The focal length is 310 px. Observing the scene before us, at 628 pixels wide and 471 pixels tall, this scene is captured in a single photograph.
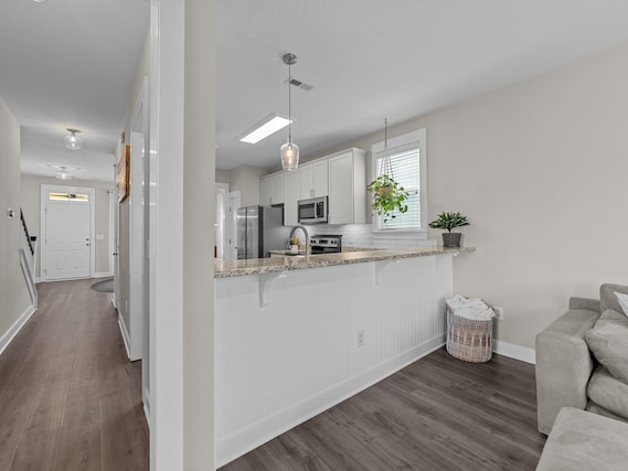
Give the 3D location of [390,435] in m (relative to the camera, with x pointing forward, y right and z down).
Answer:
(1.79, 0.44, 1.16)

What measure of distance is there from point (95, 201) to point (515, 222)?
883 centimetres

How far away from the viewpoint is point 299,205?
16.2 feet

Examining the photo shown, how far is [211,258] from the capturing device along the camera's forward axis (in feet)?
4.52

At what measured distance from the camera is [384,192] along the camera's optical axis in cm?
341

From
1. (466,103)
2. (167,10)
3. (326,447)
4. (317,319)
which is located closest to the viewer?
(167,10)

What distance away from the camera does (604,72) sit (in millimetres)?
2354

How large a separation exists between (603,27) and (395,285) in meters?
2.23

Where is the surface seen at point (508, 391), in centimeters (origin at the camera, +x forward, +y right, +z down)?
(227, 141, 114)

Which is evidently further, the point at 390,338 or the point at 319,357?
the point at 390,338

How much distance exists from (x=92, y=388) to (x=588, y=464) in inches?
114

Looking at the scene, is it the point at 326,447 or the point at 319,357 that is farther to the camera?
the point at 319,357

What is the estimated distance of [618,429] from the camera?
1182 mm

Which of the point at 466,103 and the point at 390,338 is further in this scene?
the point at 466,103

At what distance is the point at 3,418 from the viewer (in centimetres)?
191

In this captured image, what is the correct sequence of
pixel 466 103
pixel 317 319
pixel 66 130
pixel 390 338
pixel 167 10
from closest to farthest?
1. pixel 167 10
2. pixel 317 319
3. pixel 390 338
4. pixel 466 103
5. pixel 66 130

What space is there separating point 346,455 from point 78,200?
8602 mm

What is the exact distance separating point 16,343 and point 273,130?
3.51 metres

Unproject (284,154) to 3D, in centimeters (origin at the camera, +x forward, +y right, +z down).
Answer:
(265, -26, -69)

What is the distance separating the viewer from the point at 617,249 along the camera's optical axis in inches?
90.6

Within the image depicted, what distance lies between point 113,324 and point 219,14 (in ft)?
12.1

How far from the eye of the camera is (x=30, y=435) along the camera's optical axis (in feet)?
5.77

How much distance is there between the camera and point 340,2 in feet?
5.88
